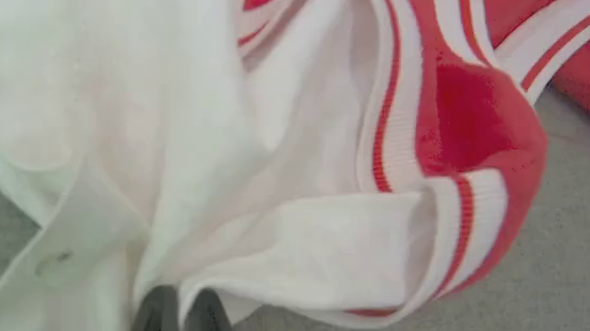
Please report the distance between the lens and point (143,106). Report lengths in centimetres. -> About 9.6 cm
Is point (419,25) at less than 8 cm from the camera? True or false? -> False
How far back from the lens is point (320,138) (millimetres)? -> About 118 mm
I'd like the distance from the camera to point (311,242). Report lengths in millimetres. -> About 103 mm
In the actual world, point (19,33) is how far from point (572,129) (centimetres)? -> About 25.2 cm
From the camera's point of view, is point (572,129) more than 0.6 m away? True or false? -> False
